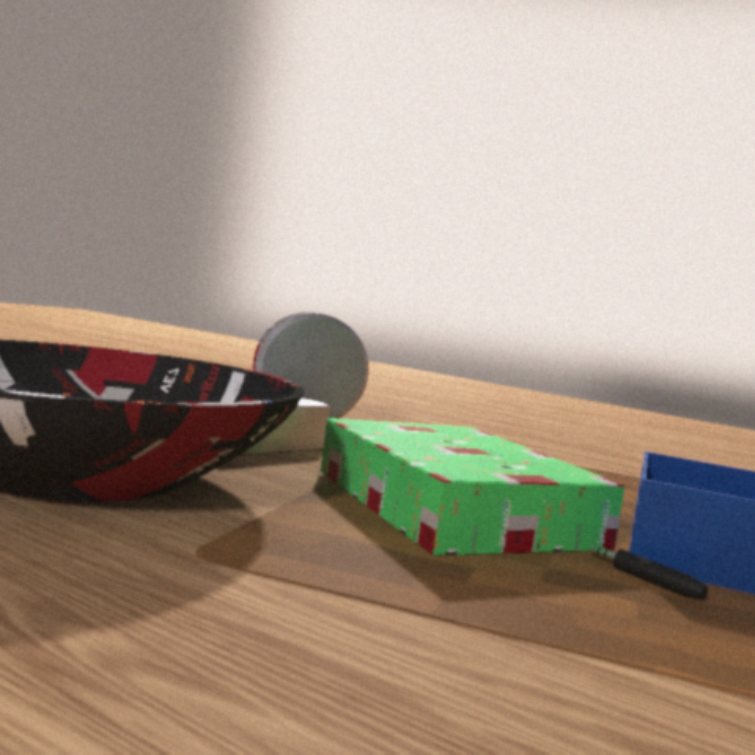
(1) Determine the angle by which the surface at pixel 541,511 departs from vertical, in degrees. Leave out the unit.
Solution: 0
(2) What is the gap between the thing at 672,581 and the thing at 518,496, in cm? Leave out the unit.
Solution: 0.6
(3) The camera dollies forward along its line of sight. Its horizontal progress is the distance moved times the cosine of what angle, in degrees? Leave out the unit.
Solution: 5
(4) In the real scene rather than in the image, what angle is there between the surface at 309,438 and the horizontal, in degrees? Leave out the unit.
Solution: 90
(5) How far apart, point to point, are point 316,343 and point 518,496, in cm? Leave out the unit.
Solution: 27.7
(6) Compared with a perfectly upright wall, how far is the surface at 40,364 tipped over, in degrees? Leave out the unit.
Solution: 35
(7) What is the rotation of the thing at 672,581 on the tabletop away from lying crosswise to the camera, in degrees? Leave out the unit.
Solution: 52
